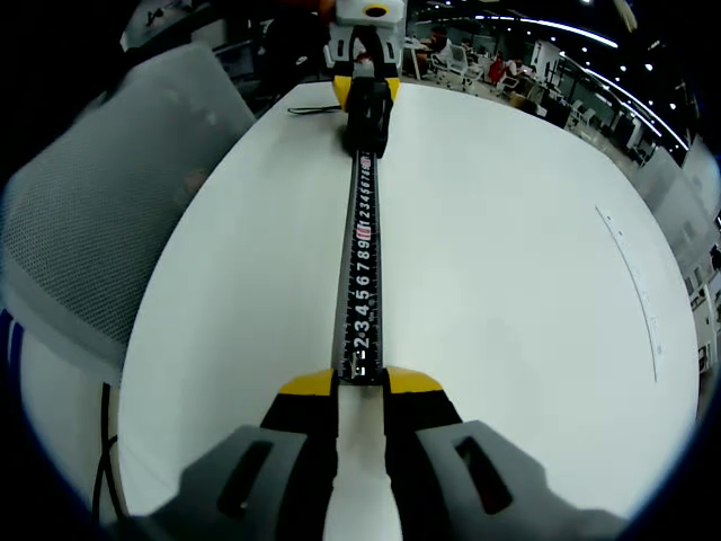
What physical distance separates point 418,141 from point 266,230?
0.225 m

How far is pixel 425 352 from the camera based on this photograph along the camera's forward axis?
136 millimetres

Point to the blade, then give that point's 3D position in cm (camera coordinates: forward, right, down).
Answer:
(361, 260), at (15.8, -0.2, -0.7)

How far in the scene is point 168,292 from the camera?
0.493 ft

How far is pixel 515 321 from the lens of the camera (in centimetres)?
14.5

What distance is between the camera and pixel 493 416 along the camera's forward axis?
111 millimetres

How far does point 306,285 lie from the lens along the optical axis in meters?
0.159

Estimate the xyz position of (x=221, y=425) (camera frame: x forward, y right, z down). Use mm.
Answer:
(104, -88, 95)

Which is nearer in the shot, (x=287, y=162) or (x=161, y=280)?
(x=161, y=280)

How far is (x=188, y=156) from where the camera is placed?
0.225 meters

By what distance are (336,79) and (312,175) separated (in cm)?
13.6

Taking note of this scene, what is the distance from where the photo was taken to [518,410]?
0.111 m

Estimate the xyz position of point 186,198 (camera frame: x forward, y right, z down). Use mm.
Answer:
(231, -225, -92)

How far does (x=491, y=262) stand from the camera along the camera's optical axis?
0.568ft

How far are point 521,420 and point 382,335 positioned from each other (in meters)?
0.114

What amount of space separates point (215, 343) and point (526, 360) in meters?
0.214

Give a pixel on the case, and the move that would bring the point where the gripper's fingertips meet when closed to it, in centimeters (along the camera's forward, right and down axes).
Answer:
[367,107], offset (8.2, 0.0, -23.4)

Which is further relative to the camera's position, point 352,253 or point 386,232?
point 386,232
